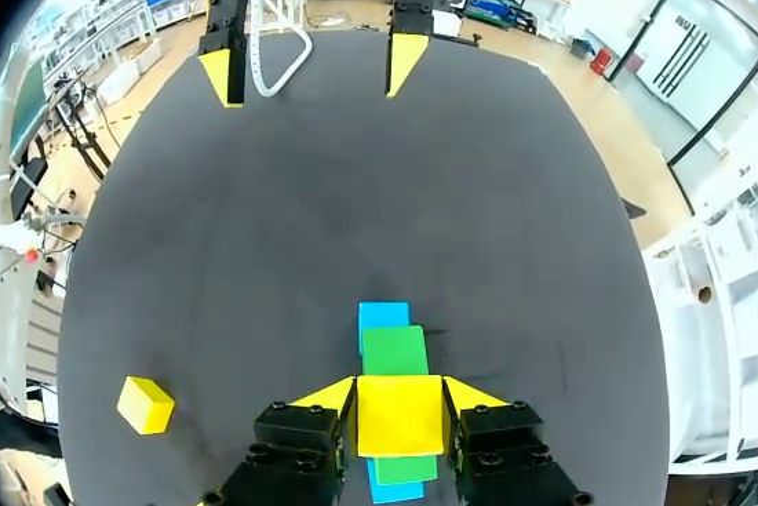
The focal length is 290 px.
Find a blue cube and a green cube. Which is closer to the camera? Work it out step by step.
Blue cube: pixel (375, 313), depth ≈ 16.8 cm
Green cube: pixel (393, 350), depth ≈ 13.3 cm
Depths: 13.3 < 16.8
Closer: green cube
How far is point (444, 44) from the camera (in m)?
0.399
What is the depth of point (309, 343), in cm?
18.1
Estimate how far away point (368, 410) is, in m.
0.111
